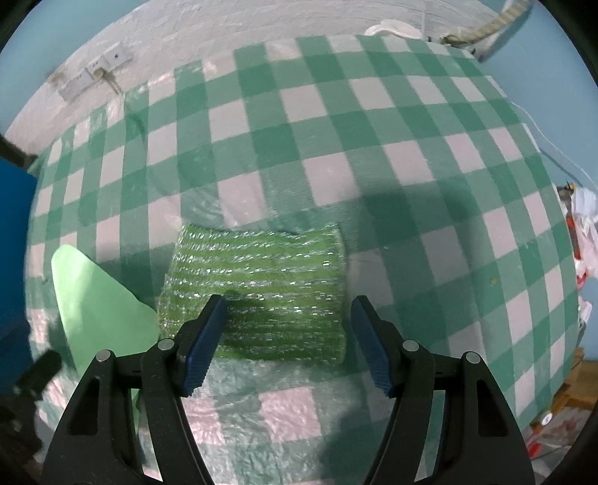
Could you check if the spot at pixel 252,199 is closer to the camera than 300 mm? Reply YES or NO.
YES
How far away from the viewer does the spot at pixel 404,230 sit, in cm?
14.0 cm
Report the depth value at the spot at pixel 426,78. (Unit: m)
0.158 m
